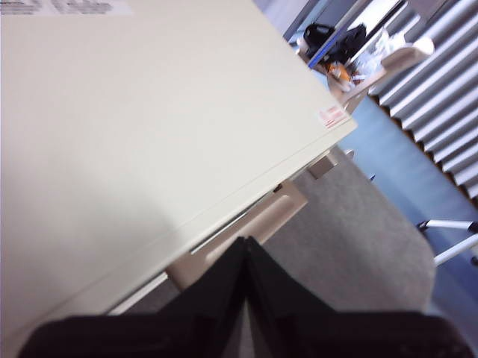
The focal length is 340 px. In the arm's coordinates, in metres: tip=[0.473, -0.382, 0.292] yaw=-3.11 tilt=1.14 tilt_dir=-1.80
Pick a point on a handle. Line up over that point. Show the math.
Handle: at (254, 227)
Where the gripper would land: (182, 315)
Offset right in the image ≈ 0.047 m
Offset up in the image ≈ 0.070 m
Image right, in the arm's axes = (cos(yaw), sin(yaw)) = (cos(-3.11), sin(-3.11)) = (-1.000, -0.032)
Image up, in the arm's axes = (-sin(yaw), cos(yaw)) = (0.032, -1.000)
Move = offset right × image right + offset up × image up = 0.047 × (-1.000, -0.032) + 0.070 × (0.032, -1.000) = (-0.045, -0.072) m
New position = tip + move = (0.473, -0.382) + (-0.045, -0.072) = (0.428, -0.454) m
Length of the move = √((-0.045)² + (-0.072)²) = 0.085 m
Already lined up (within 0.02 m)? 0.085 ≥ 0.02, so no
